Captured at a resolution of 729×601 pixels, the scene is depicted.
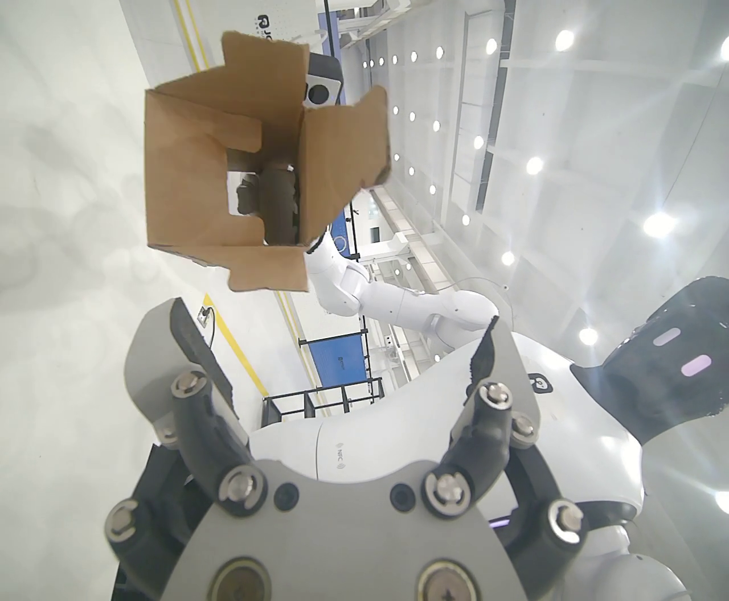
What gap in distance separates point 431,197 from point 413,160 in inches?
46.47

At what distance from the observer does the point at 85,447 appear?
0.249 meters

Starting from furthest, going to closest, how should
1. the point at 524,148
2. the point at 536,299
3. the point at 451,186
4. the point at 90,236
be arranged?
the point at 451,186 → the point at 536,299 → the point at 524,148 → the point at 90,236

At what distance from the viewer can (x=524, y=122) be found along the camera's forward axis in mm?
3882

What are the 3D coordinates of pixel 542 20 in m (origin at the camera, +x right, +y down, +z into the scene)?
(2.584, -3.801, 3.198)

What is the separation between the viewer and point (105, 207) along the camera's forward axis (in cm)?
32.7

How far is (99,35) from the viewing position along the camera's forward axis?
0.322 meters

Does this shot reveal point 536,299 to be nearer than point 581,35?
No

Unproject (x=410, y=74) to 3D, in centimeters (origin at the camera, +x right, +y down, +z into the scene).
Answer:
(139.4, -519.5, 586.7)

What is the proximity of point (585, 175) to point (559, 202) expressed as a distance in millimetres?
454

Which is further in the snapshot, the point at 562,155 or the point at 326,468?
the point at 562,155

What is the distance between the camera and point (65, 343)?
9.88 inches

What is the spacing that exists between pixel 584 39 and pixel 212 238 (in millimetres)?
5085

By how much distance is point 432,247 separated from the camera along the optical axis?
653.3cm

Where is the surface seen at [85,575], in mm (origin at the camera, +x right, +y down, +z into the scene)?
(-238, 244, 207)

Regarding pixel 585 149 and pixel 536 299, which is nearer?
pixel 585 149

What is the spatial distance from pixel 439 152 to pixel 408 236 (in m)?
1.921

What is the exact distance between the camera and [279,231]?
0.653 feet

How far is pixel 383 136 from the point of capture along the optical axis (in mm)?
104

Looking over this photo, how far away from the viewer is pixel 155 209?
0.429 feet

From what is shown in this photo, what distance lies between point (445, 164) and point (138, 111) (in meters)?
6.283

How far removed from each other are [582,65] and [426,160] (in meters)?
3.399

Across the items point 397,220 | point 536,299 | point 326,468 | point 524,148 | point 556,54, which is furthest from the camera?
point 397,220
